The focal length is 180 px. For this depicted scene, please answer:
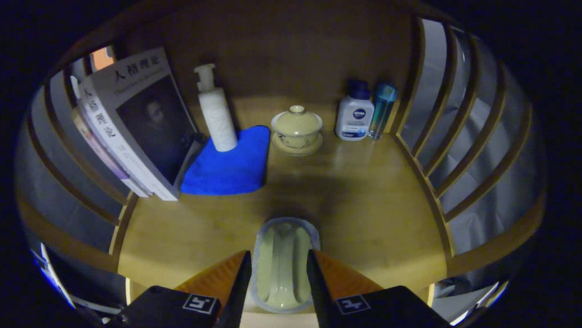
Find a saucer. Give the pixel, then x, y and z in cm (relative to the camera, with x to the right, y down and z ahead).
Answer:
[298,151], at (1.2, -2.3, 29.4)

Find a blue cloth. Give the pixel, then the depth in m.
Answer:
[228,165], 0.265 m

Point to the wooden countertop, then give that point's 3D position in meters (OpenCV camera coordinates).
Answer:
[367,201], at (0.109, 0.059, 0.233)

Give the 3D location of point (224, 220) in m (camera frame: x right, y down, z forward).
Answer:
(-0.089, 0.085, 0.217)

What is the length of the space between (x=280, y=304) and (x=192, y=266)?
130 mm

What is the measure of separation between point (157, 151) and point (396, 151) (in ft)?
1.367

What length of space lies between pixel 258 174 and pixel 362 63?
274 mm

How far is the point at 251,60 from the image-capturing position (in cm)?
23.6

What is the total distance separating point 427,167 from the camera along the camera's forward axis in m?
0.236

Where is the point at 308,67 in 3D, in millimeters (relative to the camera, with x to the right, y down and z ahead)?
(30, -181, 252)

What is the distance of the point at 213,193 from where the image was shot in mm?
246

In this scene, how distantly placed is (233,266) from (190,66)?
32.9cm

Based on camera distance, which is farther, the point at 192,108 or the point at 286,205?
the point at 192,108

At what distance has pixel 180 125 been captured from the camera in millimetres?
278

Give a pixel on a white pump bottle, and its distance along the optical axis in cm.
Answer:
(216, 114), 27.0 cm

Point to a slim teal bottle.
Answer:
[381, 109]

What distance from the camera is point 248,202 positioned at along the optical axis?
0.238 m

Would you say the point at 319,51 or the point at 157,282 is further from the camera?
the point at 319,51

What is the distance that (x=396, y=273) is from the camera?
15.0 centimetres

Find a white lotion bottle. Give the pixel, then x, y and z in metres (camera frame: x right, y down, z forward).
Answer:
[354,117], at (0.108, -0.093, 0.288)

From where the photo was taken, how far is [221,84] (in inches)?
10.46

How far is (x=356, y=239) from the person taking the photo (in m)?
0.192

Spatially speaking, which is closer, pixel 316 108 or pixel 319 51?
pixel 319 51
